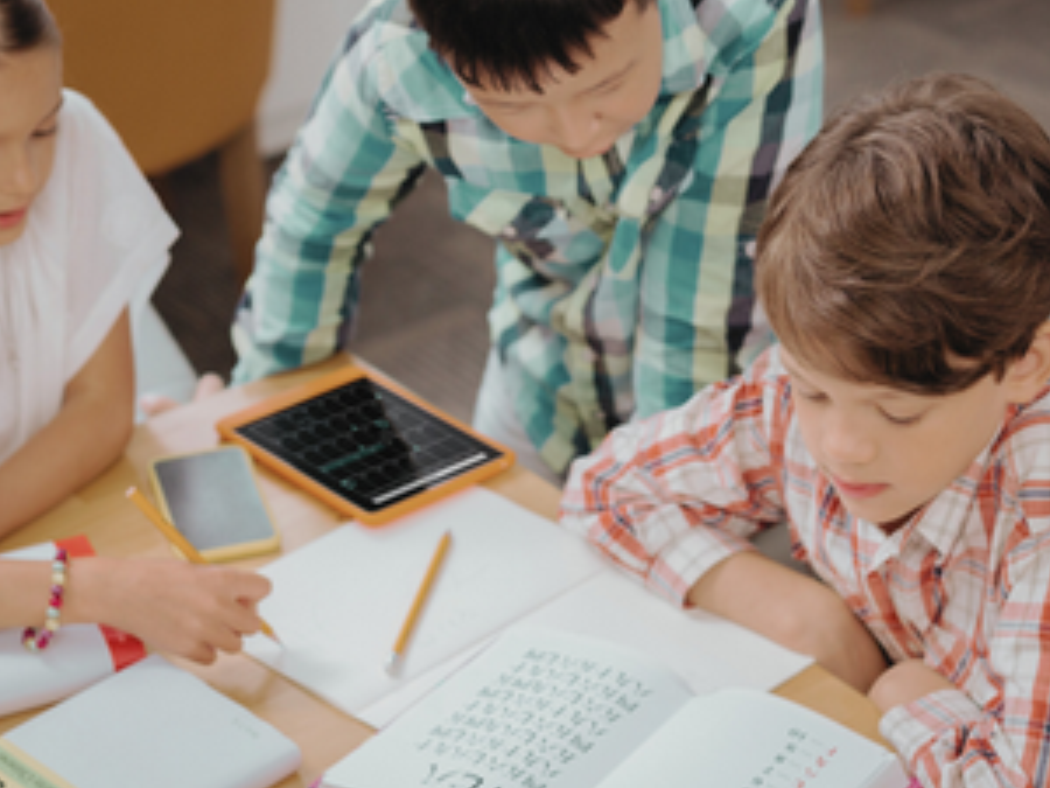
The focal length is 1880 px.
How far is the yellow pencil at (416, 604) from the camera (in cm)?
127.1
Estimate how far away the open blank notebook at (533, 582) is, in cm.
127.9
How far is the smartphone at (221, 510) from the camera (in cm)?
139.6
